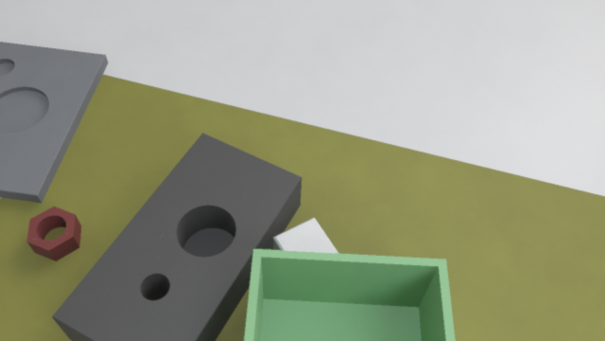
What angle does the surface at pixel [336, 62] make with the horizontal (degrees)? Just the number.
0

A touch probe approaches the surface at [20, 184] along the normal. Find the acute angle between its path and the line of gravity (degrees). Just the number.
0

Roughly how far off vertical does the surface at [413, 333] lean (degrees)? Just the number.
90

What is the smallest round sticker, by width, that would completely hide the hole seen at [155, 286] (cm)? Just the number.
2

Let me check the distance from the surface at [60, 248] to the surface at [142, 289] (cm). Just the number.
8

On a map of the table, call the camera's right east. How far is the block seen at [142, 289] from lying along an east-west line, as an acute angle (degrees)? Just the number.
62

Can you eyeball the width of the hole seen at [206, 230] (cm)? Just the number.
4

